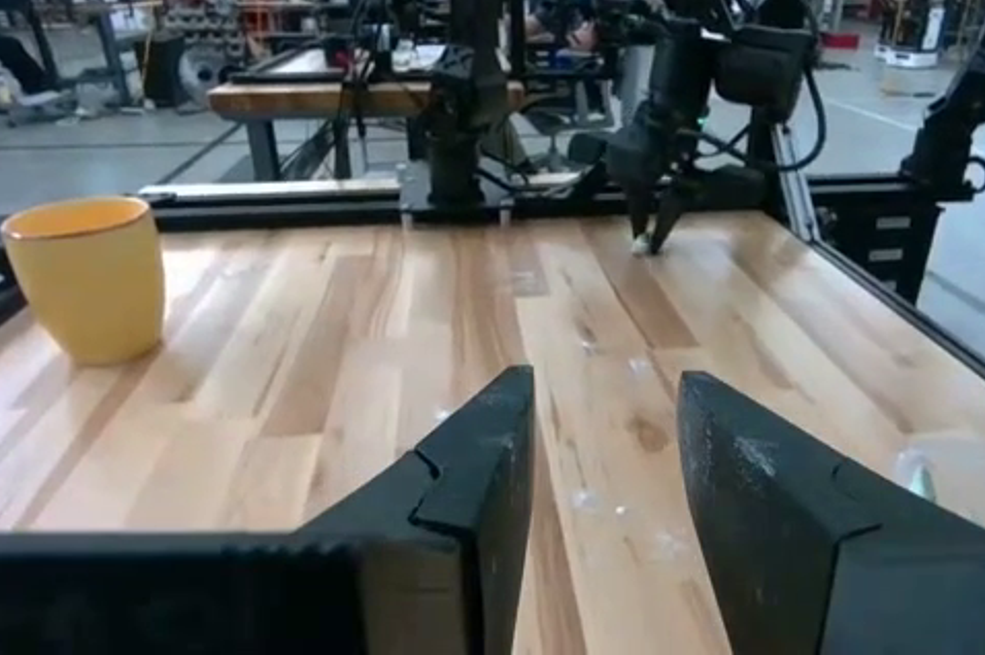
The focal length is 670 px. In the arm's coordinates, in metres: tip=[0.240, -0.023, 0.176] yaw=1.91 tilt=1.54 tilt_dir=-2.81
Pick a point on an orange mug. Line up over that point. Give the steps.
Orange mug: pixel (81, 242)
Where the gripper would land: below the image
Offset right in the image ≈ -0.316 m
Offset up in the image ≈ 0.313 m
Image right, in the arm's axes = (cos(yaw), sin(yaw)) = (cos(1.91), sin(1.91)) = (-0.333, 0.943)
Image up, in the arm's axes = (-sin(yaw), cos(yaw)) = (-0.943, -0.333)
Move = offset right * image right + offset up * image up = -0.316 * (-0.333, 0.943) + 0.313 * (-0.943, -0.333) = (-0.190, -0.402) m
Target = tip + move = (0.240, -0.023) + (-0.190, -0.402) = (0.050, -0.425) m
Length of the move = sqrt((-0.190)^2 + (-0.402)^2) = 0.445 m
Lined up to begin with (within 0.02 m)? 0.445 >= 0.02, so no
